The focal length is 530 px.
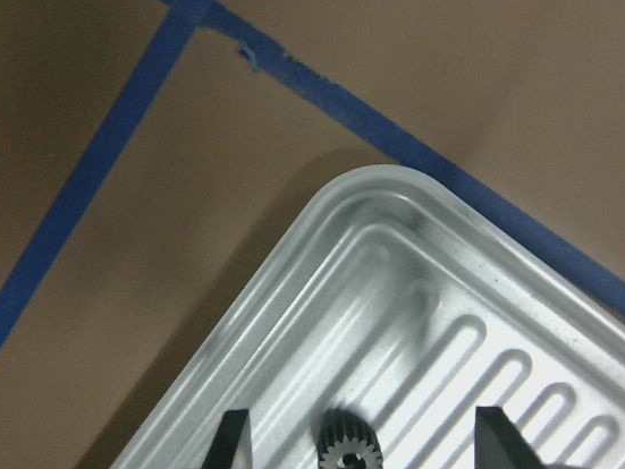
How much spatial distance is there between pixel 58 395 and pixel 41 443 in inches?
0.74

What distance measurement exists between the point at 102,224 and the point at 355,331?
0.091 metres

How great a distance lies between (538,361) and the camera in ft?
0.584

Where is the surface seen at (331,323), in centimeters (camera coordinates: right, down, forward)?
(0.6, 3.0, 17.7)

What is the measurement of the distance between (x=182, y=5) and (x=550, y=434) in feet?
0.620

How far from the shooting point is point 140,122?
0.172m

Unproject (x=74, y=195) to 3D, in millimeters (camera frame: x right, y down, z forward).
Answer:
(-78, -13, 174)

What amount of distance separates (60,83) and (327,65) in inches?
3.36

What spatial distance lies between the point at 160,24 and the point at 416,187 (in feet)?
0.315

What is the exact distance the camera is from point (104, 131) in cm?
17.2

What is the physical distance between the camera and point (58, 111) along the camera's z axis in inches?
6.75

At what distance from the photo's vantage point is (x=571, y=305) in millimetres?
171

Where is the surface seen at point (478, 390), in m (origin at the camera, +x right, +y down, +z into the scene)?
(0.057, 0.054, 0.179)

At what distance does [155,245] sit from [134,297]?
0.76 inches

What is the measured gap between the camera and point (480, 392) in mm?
179

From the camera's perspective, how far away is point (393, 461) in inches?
7.15

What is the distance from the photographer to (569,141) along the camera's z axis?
17.3 cm

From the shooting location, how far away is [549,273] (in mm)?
166
